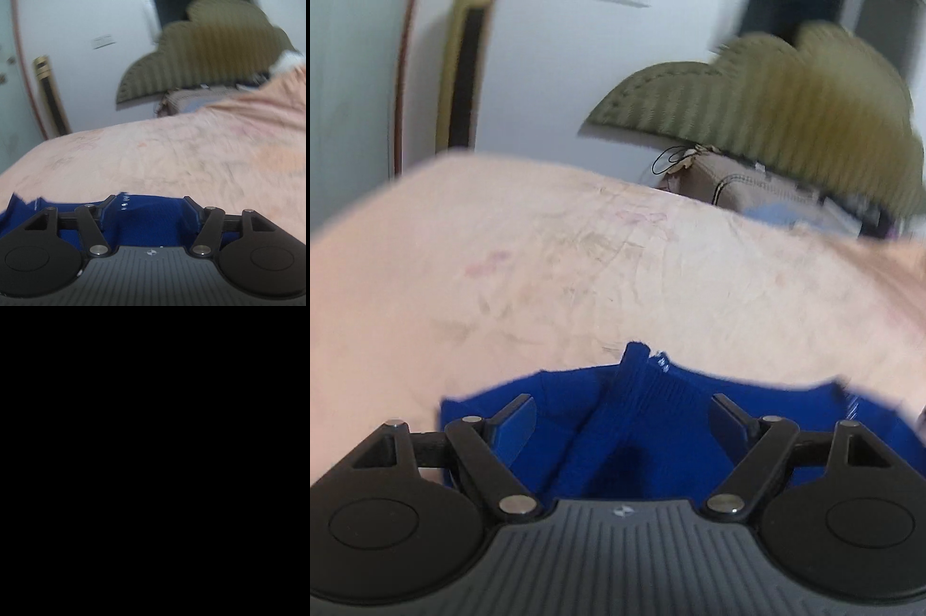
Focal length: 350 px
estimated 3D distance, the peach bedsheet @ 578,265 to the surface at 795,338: 9.4 in
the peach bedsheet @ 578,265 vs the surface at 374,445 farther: the peach bedsheet @ 578,265
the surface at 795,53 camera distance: 39.4 in
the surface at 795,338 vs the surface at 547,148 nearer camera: the surface at 795,338
